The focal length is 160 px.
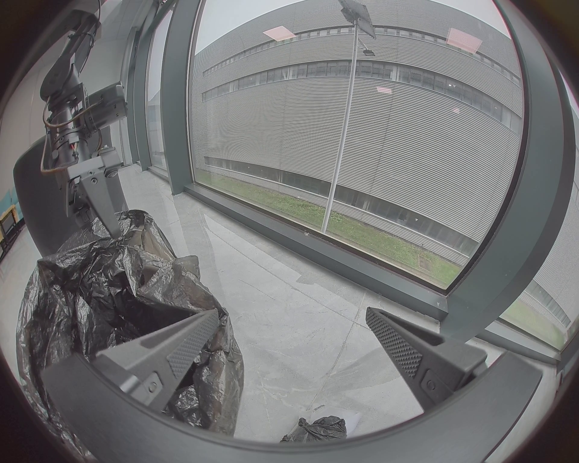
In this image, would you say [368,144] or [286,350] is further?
[368,144]

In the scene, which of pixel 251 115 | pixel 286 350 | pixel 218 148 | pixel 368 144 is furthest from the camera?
pixel 218 148

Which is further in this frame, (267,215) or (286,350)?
(267,215)

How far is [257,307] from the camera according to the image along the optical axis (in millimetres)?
344

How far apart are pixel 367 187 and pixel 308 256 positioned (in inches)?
10.62

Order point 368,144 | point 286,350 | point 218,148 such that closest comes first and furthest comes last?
1. point 286,350
2. point 368,144
3. point 218,148

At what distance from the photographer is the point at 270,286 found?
1.304 feet

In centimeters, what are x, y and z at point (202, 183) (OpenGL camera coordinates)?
(-53.4, 30.2, -86.6)

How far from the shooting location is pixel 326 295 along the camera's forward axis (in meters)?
0.382

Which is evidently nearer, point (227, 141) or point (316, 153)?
point (316, 153)

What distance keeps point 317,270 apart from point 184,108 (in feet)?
3.621

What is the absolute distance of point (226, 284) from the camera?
1.279ft

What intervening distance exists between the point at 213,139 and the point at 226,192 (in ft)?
0.940

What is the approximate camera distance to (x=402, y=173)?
324 mm

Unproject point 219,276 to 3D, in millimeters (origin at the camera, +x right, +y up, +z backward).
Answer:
(-195, -126, -406)

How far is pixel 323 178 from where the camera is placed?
1.497ft

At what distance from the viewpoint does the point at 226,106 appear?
0.541 m

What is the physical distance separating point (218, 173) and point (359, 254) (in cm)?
75.6

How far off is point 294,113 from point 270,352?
630 mm

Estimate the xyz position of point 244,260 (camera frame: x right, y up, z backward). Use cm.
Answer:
(-13.6, -8.9, -46.5)

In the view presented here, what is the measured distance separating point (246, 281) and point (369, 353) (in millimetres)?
346

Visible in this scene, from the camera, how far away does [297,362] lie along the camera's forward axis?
247 mm

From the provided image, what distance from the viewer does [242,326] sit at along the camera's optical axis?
0.989 feet
